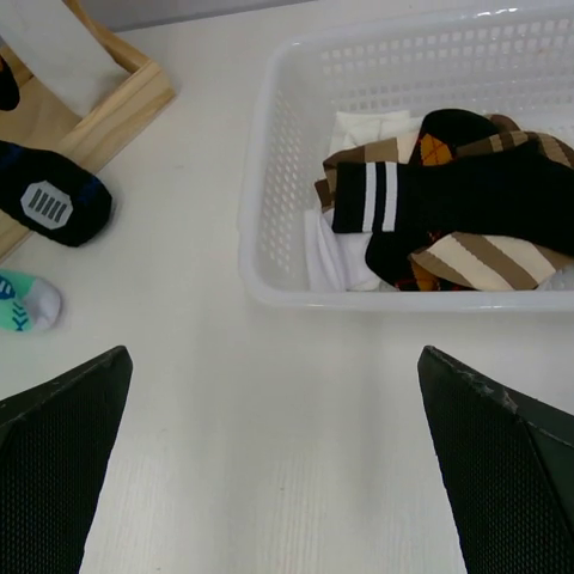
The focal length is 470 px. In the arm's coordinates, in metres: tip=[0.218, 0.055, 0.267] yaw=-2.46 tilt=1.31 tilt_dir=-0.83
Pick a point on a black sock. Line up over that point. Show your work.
Black sock: pixel (519, 194)
Going straight down, the gripper lands at: (349, 446)
Offset right in the image ≈ 0.158 m
Offset up in the image ≈ 0.193 m
Image right, in the arm's axes = (cos(yaw), sin(yaw)) = (cos(-2.46), sin(-2.46)) = (-0.777, -0.630)
Image up, in the arm's axes = (-sin(yaw), cos(yaw)) = (0.630, -0.777)
Move = offset right · image right + offset up · image up = 0.158 · (-0.777, -0.630) + 0.193 · (0.630, -0.777) = (-0.001, -0.250) m
Target = tip + move = (0.218, 0.055) + (-0.001, -0.250) = (0.217, -0.195) m
Length of the move = √((-0.001)² + (-0.250)²) = 0.250 m
Lined up before the move (within 0.02 m)? 0.250 ≥ 0.02, so no
